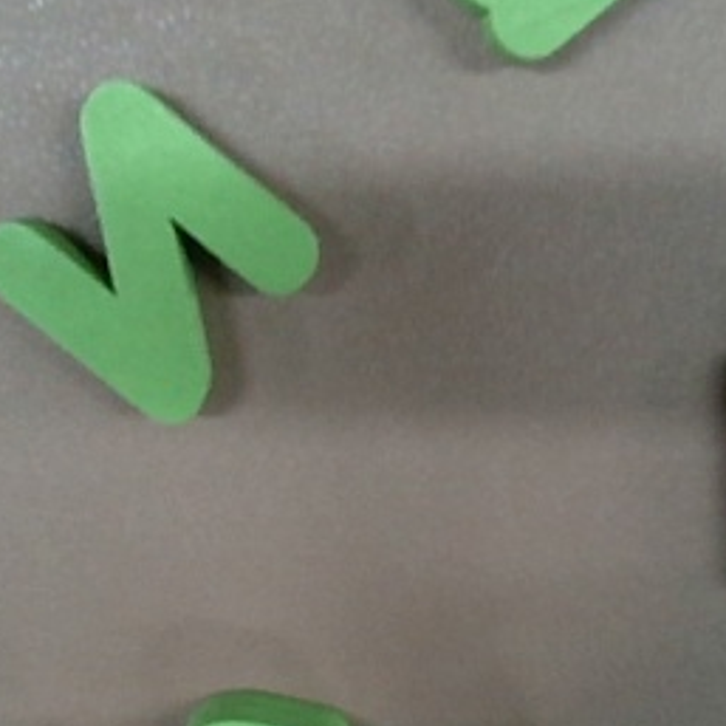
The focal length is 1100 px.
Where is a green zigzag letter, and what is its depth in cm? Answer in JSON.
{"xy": [159, 173], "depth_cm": 12.4}
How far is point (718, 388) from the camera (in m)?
0.138
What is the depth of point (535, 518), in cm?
14.3
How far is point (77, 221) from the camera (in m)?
0.134
